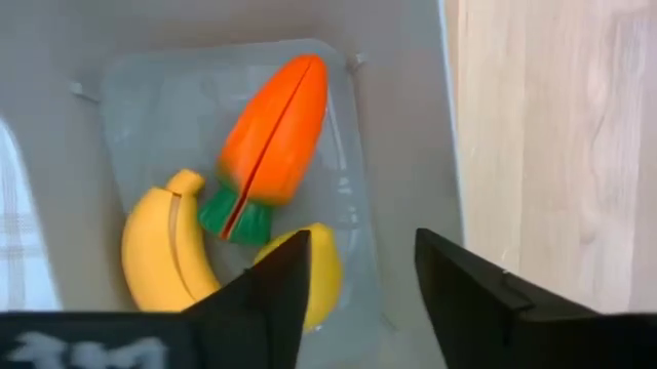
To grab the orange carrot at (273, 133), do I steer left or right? To center on the orange carrot at (273, 133), the arm must translate left.
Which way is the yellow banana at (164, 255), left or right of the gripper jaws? With the gripper as reference, the yellow banana at (164, 255) sits to the left.
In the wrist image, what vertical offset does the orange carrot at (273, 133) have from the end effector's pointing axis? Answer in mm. Relative to where the jaws point in the wrist view, the orange carrot at (273, 133) is 29 millimeters up.
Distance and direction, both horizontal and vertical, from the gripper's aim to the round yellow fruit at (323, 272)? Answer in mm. To aim the arm at the round yellow fruit at (323, 272), jog it 13 millimeters left and 26 millimeters down.
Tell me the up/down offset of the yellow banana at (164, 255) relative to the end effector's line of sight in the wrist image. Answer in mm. According to the wrist camera, the yellow banana at (164, 255) sits relative to the claw's center line at 14 millimeters down.
